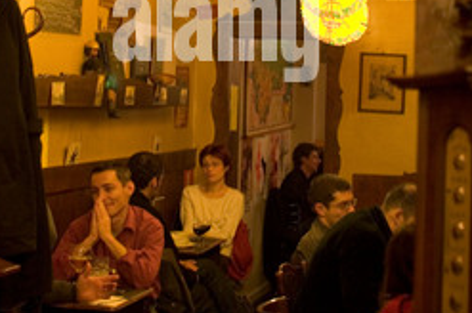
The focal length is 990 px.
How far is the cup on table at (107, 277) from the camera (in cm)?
468.2
